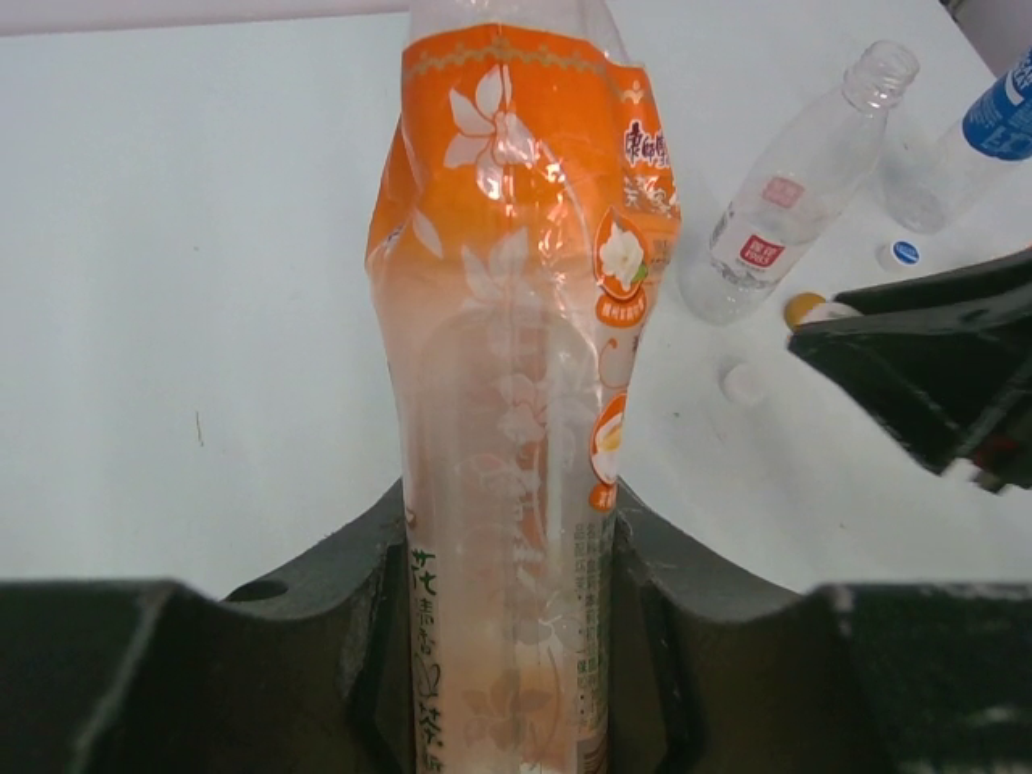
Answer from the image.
the depth move for the small white cap at [897, 257] to reach the bottle at [811, 170], relative to the camera, is closer
In order to be centred horizontally, the bottle at [811, 170] would have to be shifted to the left.
To sit at the horizontal centre of the frame, the small white cap at [897, 257] should move left.
